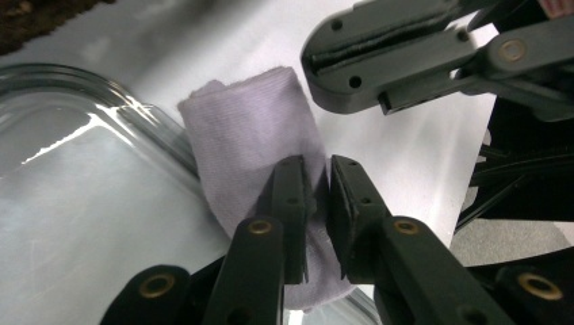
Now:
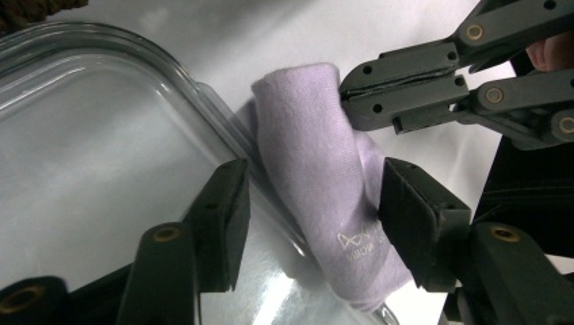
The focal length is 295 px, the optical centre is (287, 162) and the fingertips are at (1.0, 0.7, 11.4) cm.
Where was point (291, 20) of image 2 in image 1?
[239, 27]
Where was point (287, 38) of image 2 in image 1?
[238, 45]
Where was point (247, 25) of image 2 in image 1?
[191, 39]
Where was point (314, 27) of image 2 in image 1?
[267, 29]
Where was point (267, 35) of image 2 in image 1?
[214, 46]
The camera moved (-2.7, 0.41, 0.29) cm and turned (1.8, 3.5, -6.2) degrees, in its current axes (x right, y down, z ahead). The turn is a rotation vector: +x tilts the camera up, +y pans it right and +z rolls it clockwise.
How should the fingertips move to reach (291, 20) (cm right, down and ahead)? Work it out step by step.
Same point in image 1: (239, 27)
Lens distortion: small
With the camera's turn undone = (239, 27) rotated by (-1.8, -3.5, 6.2) degrees = (236, 31)
Disparity in x = 236 - 291 = -55 px
Pixels from centre = 236 - 287 = -51 px
Depth = (focal length * move right - pixels from centre * move ahead) / disparity = (295 * (-2.7) - (-51) * 0.29) / (-55) = (-796.5 - (-14.79)) / (-55) = -781.71 / (-55) = 14.2 cm
Right of the camera = (x - centre x) * depth / focal length = (291 - 287) * 14.2 / 295 = 0.2 cm
Down from the camera = (y - centre y) * depth / focal length = (20 - 162) * 14.2 / 295 = -6.8 cm
From the fingertips = (right, down, depth) - fingertips = (0.2, -6.8, 14.2) - (1.0, 0.7, 11.4) = (-0.8, -7.5, 2.8) cm
Between the fingers? no
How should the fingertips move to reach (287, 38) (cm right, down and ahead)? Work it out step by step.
Same point in image 1: (238, 45)
Lens distortion: small
With the camera's turn undone = (238, 45) rotated by (-1.8, -3.5, 6.2) degrees = (233, 49)
Disparity in x = 233 - 287 = -54 px
Pixels from centre = 233 - 287 = -54 px
Depth = (focal length * move right - pixels from centre * move ahead) / disparity = (295 * (-2.7) - (-54) * 0.29) / (-54) = (-796.5 - (-15.66)) / (-54) = -780.84 / (-54) = 14.5 cm
Right of the camera = (x - centre x) * depth / focal length = (287 - 287) * 14.5 / 295 = 0.0 cm
Down from the camera = (y - centre y) * depth / focal length = (38 - 162) * 14.5 / 295 = -6.1 cm
From the fingertips = (right, down, depth) - fingertips = (0.0, -6.1, 14.5) - (1.0, 0.7, 11.4) = (-1.0, -6.8, 3.1) cm
Between the fingers? no
